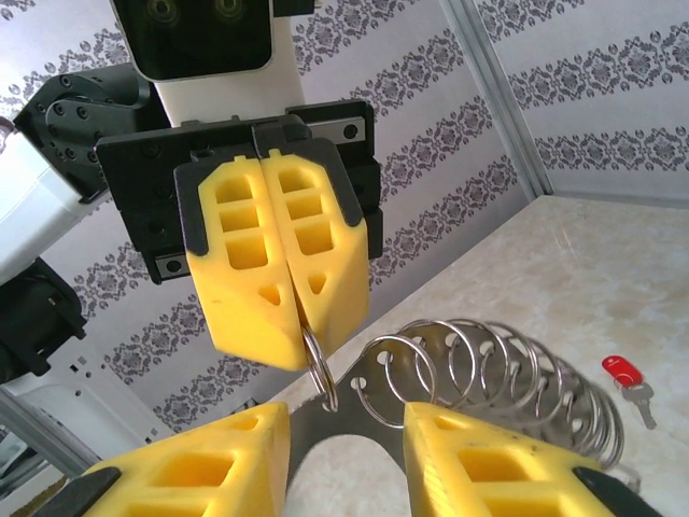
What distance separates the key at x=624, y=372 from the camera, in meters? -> 0.435 meters.
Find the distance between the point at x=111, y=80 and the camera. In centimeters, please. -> The depth is 22.2 centimeters.
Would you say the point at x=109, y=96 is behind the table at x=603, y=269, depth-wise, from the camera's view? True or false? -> false
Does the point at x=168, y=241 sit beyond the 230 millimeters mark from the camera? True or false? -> false
